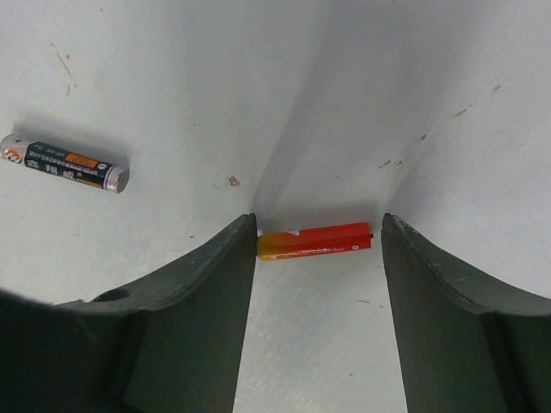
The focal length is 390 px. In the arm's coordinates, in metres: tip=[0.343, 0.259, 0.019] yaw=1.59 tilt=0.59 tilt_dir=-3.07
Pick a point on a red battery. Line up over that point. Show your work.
Red battery: pixel (314, 240)
Where the gripper would land: (318, 221)
Offset right in the picture ≈ -0.001 m
Offset up in the picture ≈ -0.006 m
Picture right, in the arm's axes = (cos(yaw), sin(yaw)) = (cos(1.59), sin(1.59)) = (-0.019, 1.000)
Picture up, in the arm's axes = (-sin(yaw), cos(yaw)) = (-1.000, -0.019)
Move = offset right * picture right + offset up * picture up = -0.001 * (-0.019, 1.000) + (-0.006) * (-1.000, -0.019) = (0.006, -0.001) m
New position = tip + move = (0.343, 0.259) + (0.006, -0.001) = (0.349, 0.258) m
Distance to move = sqrt(0.006^2 + (-0.001)^2) = 0.006 m
Lined up to begin with (within 0.02 m)? 0.006 < 0.02, so yes
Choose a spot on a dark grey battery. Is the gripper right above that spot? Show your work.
Dark grey battery: pixel (63, 164)
Where the gripper would land: (318, 221)
Offset right in the picture ≈ -0.090 m
Offset up in the picture ≈ 0.025 m
Picture right, in the arm's axes = (cos(yaw), sin(yaw)) = (cos(1.59), sin(1.59)) = (-0.019, 1.000)
Picture up, in the arm's axes = (-sin(yaw), cos(yaw)) = (-1.000, -0.019)
Move = offset right * picture right + offset up * picture up = -0.090 * (-0.019, 1.000) + 0.025 * (-1.000, -0.019) = (-0.023, -0.090) m
New position = tip + move = (0.343, 0.259) + (-0.023, -0.090) = (0.320, 0.169) m
Distance to move = sqrt((-0.023)^2 + (-0.090)^2) = 0.093 m
Lined up (within 0.02 m)? 0.093 >= 0.02, so no
